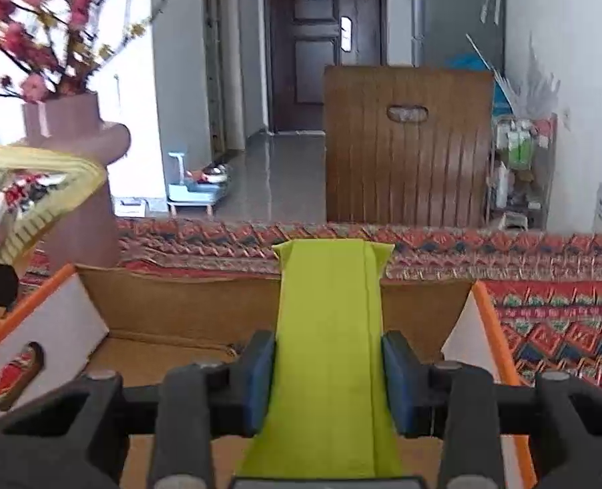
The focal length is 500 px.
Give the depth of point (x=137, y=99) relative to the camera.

2.693 m

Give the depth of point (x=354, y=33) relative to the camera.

4.409 m

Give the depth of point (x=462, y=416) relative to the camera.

0.075 m

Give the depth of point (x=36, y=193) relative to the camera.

0.215 m

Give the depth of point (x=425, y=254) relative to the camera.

0.551 m

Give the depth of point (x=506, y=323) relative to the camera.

0.408 m

